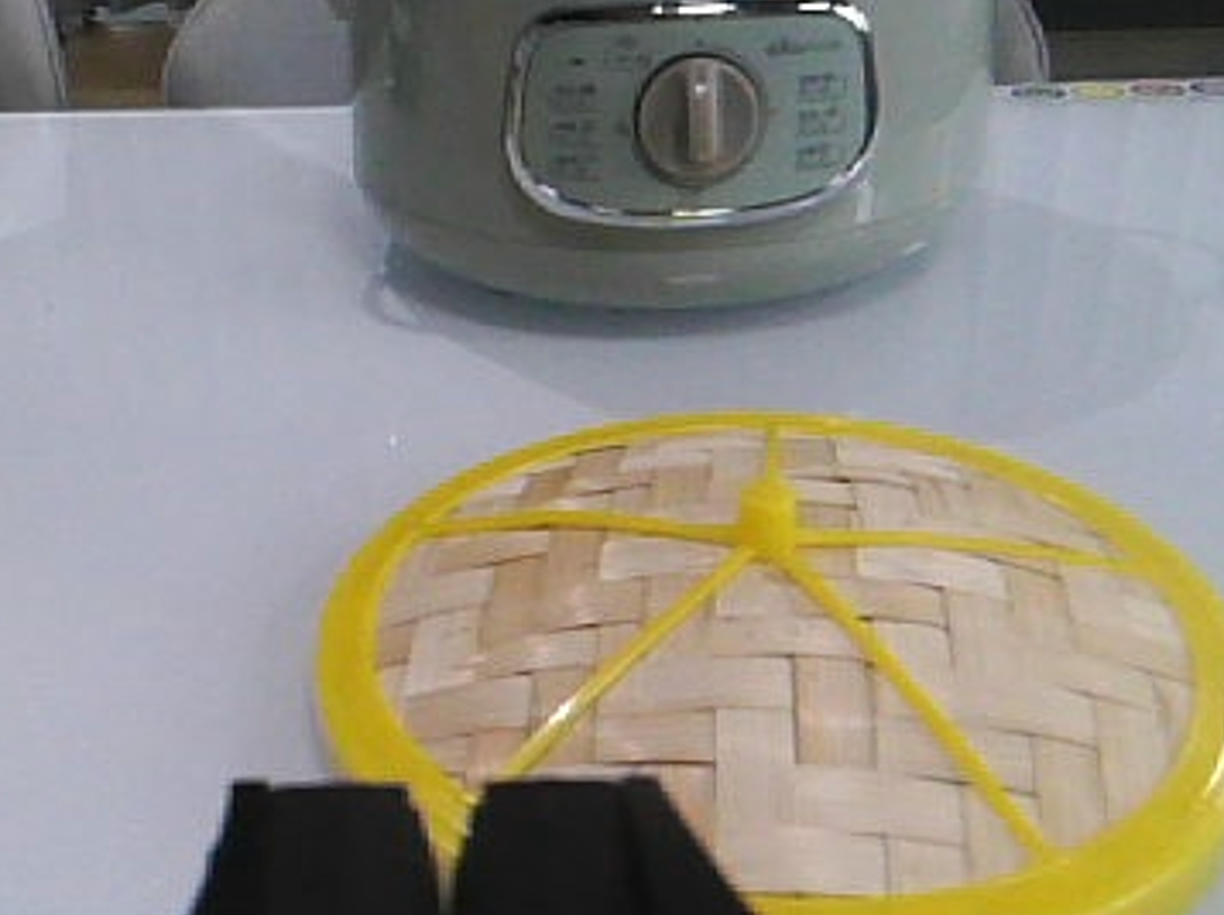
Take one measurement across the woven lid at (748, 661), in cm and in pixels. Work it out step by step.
True size ≈ 21.4 cm
Opposite edges: (393, 521), (1219, 847)
Size in pixels = sqrt((1219 - 393)^2 + (847 - 521)^2) = 888 px
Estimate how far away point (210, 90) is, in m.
0.94
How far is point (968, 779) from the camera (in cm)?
34.5
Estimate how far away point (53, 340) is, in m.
0.63
